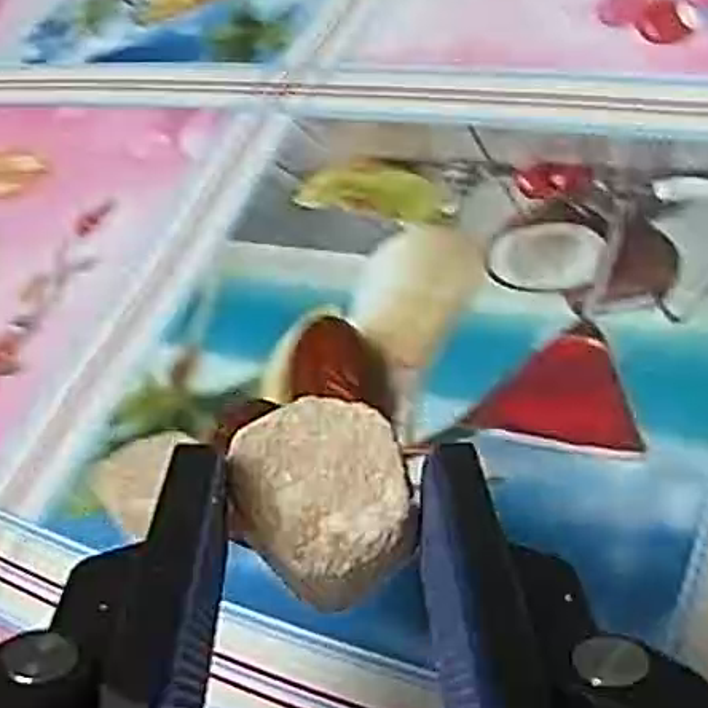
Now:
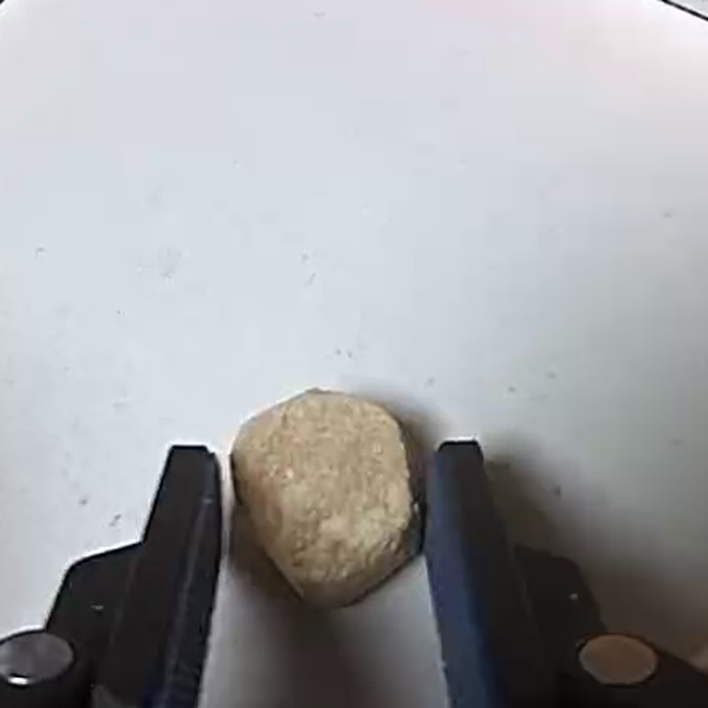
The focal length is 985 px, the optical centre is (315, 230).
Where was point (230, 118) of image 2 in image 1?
out of view
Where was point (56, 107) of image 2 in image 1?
out of view
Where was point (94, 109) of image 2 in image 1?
out of view
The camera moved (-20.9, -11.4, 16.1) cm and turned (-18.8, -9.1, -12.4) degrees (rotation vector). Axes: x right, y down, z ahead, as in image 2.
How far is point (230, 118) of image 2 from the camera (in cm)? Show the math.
In image 1: out of view, so can't triangulate
Depth: about 17.3 cm
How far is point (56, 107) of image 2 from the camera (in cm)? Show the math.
In image 1: out of view, so can't triangulate
Depth: about 18.6 cm
